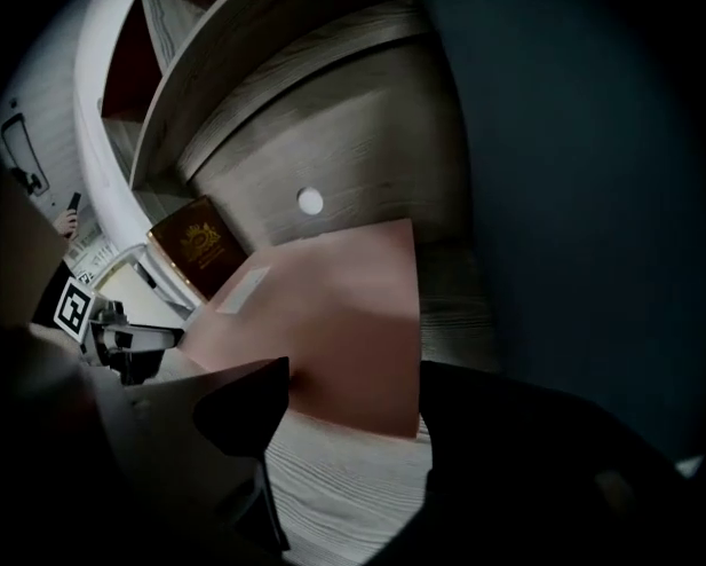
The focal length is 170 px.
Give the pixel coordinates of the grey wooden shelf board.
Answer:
(342,495)

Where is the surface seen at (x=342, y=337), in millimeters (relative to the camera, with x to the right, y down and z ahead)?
(-7, 35, 109)

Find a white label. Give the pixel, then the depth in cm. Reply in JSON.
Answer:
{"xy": [245, 287], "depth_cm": 17.9}

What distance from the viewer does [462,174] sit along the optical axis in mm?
184

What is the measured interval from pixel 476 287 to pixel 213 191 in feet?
1.71

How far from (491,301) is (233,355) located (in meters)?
0.25

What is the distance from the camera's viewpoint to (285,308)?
135mm

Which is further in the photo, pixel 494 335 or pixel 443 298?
pixel 443 298

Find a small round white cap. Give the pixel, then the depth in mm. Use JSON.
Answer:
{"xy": [310, 201], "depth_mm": 276}

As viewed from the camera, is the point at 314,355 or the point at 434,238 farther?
the point at 434,238

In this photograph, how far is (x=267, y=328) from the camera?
128mm

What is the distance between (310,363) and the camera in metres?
0.10

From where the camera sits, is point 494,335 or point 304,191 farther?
point 304,191

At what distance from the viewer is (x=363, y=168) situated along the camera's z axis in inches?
8.57

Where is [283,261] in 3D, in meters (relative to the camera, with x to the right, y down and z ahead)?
(-0.081, -0.024, 0.190)

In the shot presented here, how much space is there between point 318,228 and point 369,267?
0.21 meters

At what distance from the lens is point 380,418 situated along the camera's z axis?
7.0 cm

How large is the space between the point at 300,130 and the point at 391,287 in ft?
0.83

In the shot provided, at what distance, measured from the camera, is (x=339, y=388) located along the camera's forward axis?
3.48 inches

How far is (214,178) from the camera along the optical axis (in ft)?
0.90
